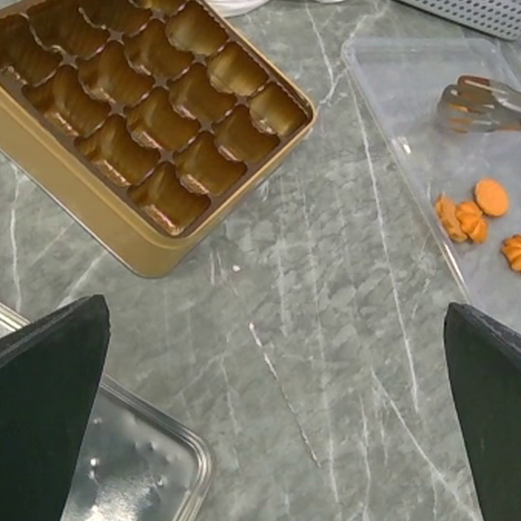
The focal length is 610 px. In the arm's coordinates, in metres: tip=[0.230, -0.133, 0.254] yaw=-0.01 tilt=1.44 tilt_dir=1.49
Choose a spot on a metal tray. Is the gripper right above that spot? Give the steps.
Metal tray: pixel (141, 481)
Spot straight below the gripper: (92, 475)
Gap right in the picture ≈ 0.028 m
Gap up in the picture ≈ -0.001 m
Picture right, in the arm's axes = (cos(yaw), sin(yaw)) = (cos(-0.01), sin(-0.01)) = (1.000, -0.010)
Picture up, in the arm's axes = (-sin(yaw), cos(yaw)) = (0.010, 1.000)
Move = gap right × picture right + gap up × picture up = 0.028 × (1.000, -0.010) + (-0.001) × (0.010, 1.000) = (0.028, -0.001) m
Goal = tip + move = (0.230, -0.133) + (0.028, -0.001) = (0.258, -0.134) m
Distance to move = √(0.028² + (-0.001)²) = 0.028 m
Lined up (within 0.02 m)? 0.028 ≥ 0.02, so no
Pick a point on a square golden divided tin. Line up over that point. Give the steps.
Square golden divided tin: pixel (110, 84)
Spot straight below the gripper: (92, 475)
Gap right in the picture ≈ -0.040 m (measured in the arm's xy plane; from this camera angle, the point appears right of the landing spot)
Gap up in the picture ≈ 0.247 m
Picture right, in the arm's axes = (cos(yaw), sin(yaw)) = (cos(-0.01), sin(-0.01)) = (1.000, -0.010)
Picture up, in the arm's axes = (-sin(yaw), cos(yaw)) = (0.010, 1.000)
Move = gap right × picture right + gap up × picture up = -0.040 × (1.000, -0.010) + 0.247 × (0.010, 1.000) = (-0.038, 0.247) m
Goal = tip + move = (0.230, -0.133) + (-0.038, 0.247) = (0.192, 0.114) m
Distance to move = √((-0.038)² + 0.247²) = 0.250 m
Lined up before the move (within 0.02 m)? 0.250 ≥ 0.02, so no
